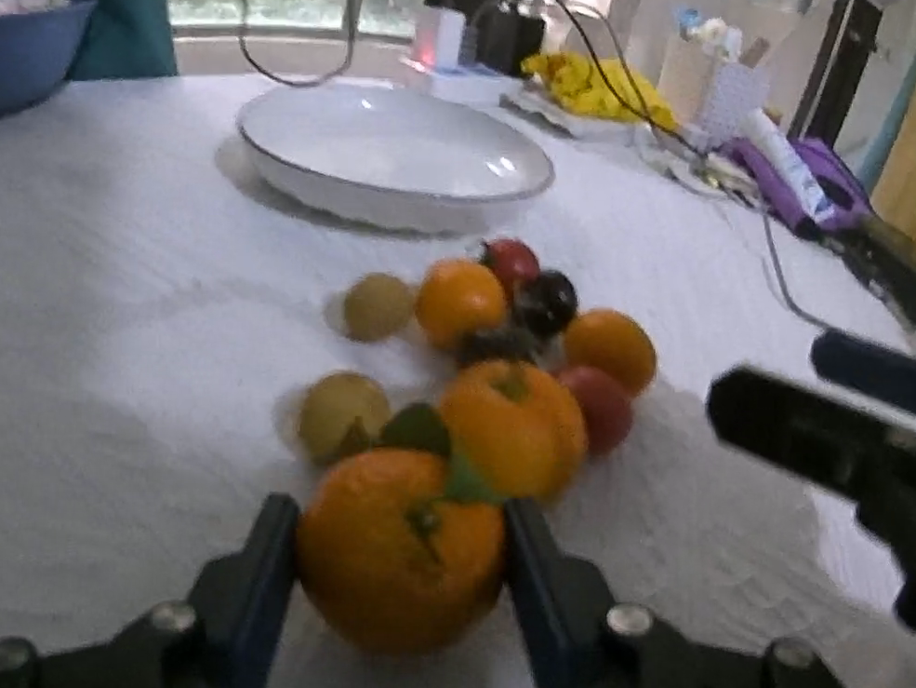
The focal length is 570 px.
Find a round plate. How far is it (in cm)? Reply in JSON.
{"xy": [381, 156], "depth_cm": 32.5}
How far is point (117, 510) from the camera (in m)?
0.13
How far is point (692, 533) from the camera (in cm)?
16.2
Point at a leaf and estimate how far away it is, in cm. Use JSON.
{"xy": [418, 425], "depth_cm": 12.2}
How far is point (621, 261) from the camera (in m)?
0.29
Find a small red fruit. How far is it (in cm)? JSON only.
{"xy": [604, 400], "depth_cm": 16.9}
